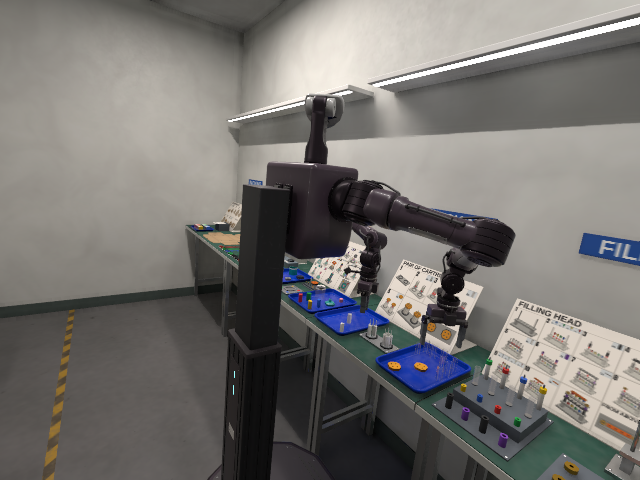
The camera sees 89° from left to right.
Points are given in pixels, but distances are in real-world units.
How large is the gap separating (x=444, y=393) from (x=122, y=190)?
316.0cm

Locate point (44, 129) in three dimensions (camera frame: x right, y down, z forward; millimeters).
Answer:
(-2249, -902, 2636)

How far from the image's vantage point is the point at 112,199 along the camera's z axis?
3000 mm

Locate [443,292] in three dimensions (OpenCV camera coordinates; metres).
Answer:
(0.393, 0.167, 1.028)

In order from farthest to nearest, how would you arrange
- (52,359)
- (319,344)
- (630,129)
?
(52,359) > (319,344) > (630,129)

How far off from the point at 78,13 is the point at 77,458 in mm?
3159

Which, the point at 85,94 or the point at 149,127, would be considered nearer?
the point at 85,94

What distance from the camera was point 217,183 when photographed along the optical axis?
350.7 cm

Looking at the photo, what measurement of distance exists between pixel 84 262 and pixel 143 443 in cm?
201.2

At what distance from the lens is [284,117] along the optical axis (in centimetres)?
268.2

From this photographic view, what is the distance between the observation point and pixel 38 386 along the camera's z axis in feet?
6.525

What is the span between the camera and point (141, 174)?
3088 millimetres

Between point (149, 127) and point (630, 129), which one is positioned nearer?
point (630, 129)

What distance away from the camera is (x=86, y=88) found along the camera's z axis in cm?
272.9

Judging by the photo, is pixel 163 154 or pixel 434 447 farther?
pixel 163 154

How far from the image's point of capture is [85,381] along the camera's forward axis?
6.801 feet

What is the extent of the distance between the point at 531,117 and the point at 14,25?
350.2 centimetres

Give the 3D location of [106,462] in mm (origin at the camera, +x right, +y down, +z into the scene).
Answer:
(-1018, 1061, 1540)

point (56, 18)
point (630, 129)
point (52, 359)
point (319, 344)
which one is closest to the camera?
point (630, 129)

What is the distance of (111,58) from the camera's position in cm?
277.9

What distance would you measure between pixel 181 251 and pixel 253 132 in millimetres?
1464

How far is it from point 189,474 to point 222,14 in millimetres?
3503

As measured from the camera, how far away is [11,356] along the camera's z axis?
224.7cm
